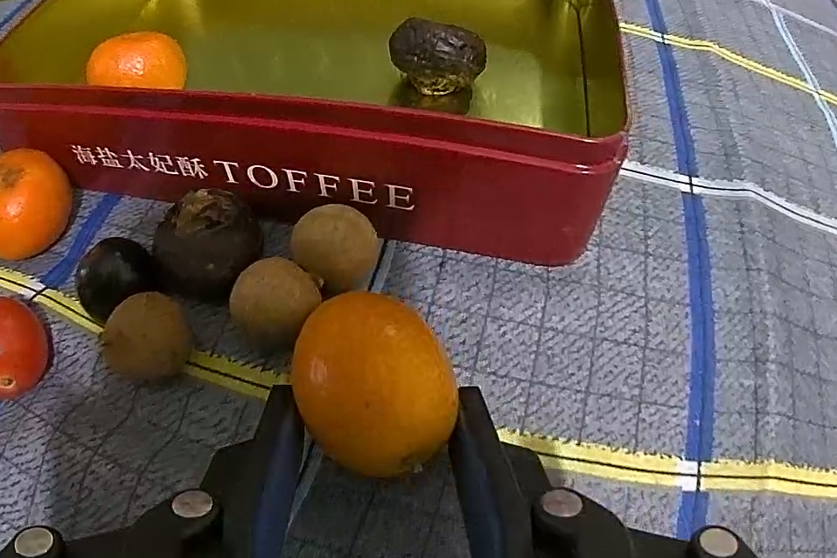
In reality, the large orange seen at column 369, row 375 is 3 centimetres wide.
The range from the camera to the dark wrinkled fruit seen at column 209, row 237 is 15 centimetres.
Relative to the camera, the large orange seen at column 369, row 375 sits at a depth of 10 centimetres.
